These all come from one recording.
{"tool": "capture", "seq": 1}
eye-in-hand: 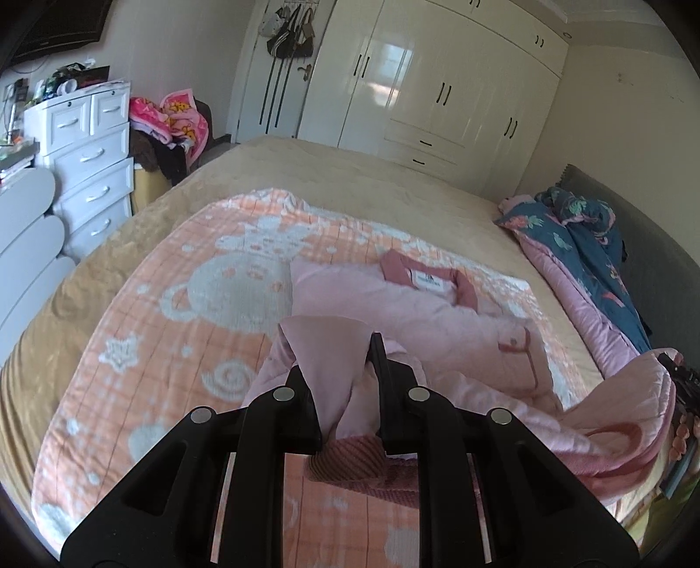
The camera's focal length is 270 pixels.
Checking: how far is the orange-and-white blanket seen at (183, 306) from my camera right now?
The depth is 357 millimetres.
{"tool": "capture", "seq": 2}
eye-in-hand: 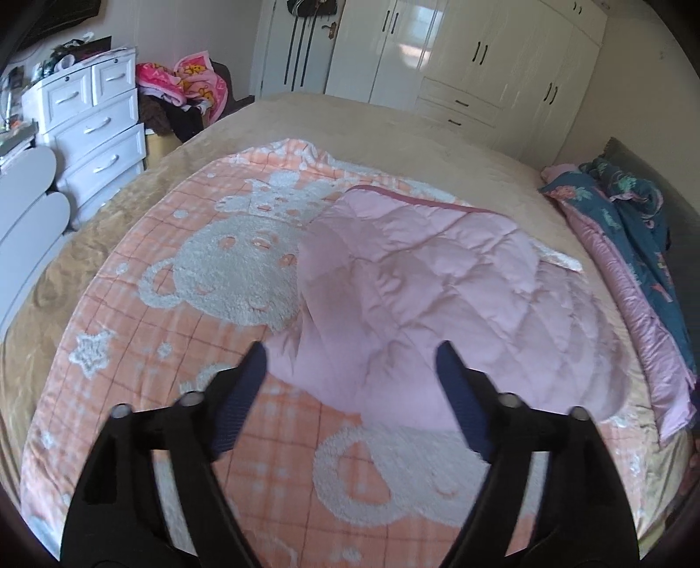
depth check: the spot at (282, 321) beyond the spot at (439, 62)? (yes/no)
No
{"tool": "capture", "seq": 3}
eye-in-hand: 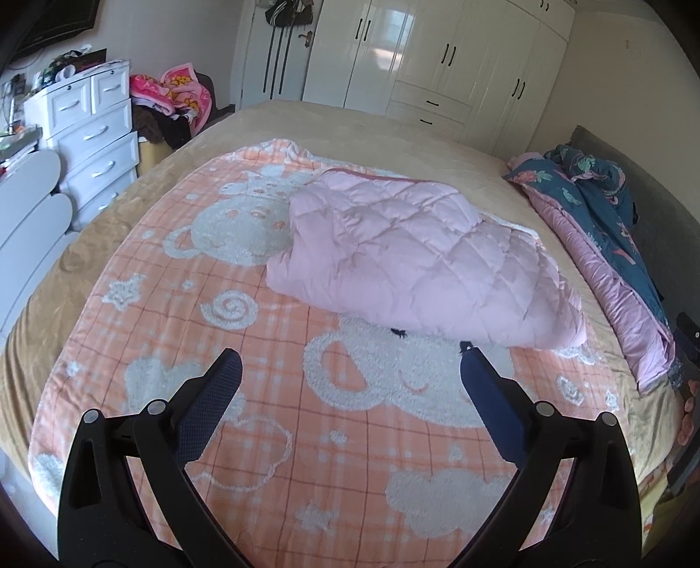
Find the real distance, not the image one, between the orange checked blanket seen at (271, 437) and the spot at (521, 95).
3102 millimetres or so.
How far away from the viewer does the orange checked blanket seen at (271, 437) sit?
It's about 227 millimetres away.
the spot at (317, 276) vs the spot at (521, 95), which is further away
The spot at (521, 95) is farther.
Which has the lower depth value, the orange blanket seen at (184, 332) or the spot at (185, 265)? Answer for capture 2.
The orange blanket seen at (184, 332) sits closer.
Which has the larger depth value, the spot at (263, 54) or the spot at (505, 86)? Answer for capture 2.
The spot at (263, 54) is farther.
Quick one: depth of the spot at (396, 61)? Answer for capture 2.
The camera is 1691 millimetres from the spot at (396, 61).
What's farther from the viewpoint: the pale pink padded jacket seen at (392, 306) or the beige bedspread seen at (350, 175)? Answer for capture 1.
The beige bedspread is further.
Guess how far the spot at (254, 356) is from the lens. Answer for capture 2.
About 94 millimetres.
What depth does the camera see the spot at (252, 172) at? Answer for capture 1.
I'd say 847 millimetres.
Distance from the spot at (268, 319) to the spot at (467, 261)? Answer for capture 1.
They're about 607 millimetres apart.
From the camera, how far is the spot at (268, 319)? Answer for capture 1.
About 403 millimetres.
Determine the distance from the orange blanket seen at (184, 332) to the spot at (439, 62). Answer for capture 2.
2513 millimetres or so.
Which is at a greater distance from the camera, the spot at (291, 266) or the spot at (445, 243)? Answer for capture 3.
The spot at (445, 243), I'd say.
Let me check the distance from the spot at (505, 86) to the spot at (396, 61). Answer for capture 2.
Around 993 millimetres, point to point.
